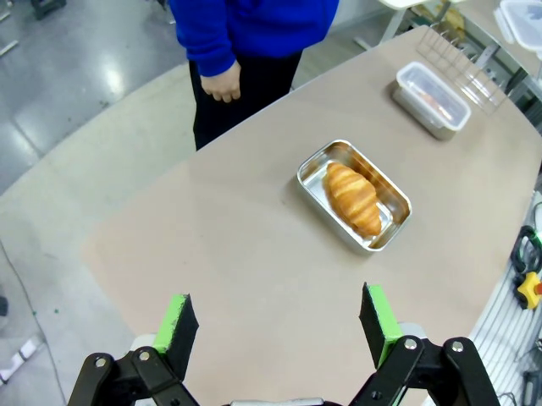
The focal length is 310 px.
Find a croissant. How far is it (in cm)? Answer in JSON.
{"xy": [352, 194], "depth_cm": 49.3}
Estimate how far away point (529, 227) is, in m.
0.699
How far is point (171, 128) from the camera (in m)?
1.605
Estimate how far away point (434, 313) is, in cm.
47.4
